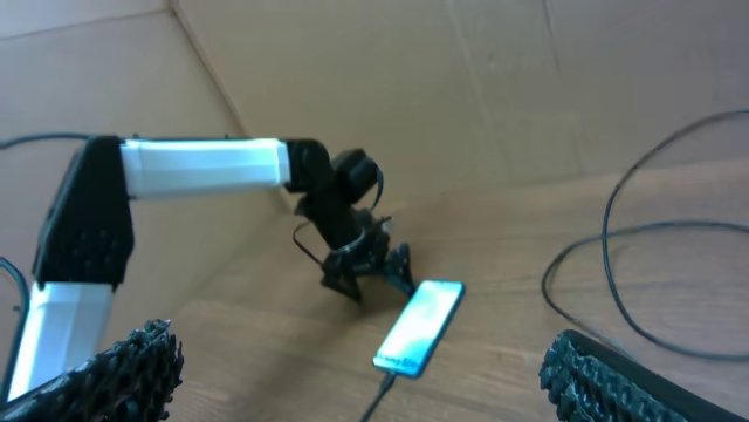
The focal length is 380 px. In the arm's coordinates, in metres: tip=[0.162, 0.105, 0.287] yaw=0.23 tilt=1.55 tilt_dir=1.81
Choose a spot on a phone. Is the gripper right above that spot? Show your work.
Phone: pixel (406, 349)
Where the gripper would land: below the image
Gap right in the image ≈ -0.089 m
Gap up in the image ≈ 0.293 m
Image right, in the arm's axes = (cos(yaw), sin(yaw)) = (cos(0.23), sin(0.23)) = (0.974, 0.228)
Image up, in the arm's axes = (-sin(yaw), cos(yaw)) = (-0.228, 0.974)
Move = gap right × image right + gap up × image up = -0.089 × (0.974, 0.228) + 0.293 × (-0.228, 0.974) = (-0.153, 0.265) m
Goal = tip + move = (0.162, 0.105) + (-0.153, 0.265) = (0.009, 0.370) m
Length of the move = √((-0.153)² + 0.265²) = 0.306 m
Lined up (within 0.02 m)? 0.306 ≥ 0.02, so no
